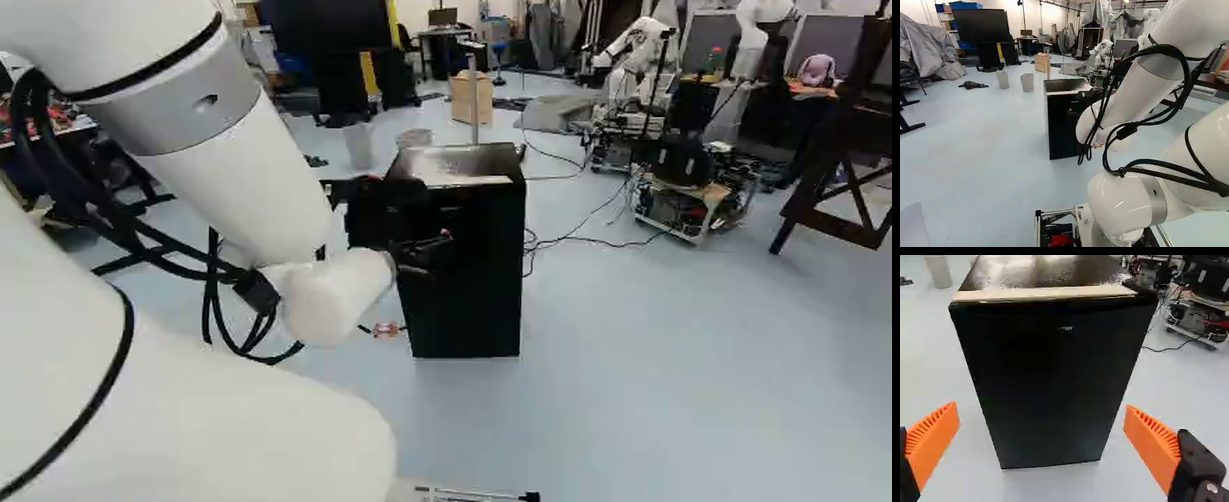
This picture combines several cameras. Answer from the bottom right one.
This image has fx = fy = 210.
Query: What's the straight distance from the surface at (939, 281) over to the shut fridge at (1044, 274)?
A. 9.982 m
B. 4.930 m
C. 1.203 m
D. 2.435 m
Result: D.
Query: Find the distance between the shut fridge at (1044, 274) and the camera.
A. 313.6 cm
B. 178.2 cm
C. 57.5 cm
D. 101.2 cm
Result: C.
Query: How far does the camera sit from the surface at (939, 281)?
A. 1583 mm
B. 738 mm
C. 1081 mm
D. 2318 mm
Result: D.
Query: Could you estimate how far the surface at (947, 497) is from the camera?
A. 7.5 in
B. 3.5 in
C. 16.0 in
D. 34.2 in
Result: D.
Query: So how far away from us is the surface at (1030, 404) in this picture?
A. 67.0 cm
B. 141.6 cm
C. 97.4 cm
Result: A.
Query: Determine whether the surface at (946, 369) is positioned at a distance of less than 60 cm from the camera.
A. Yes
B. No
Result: B.
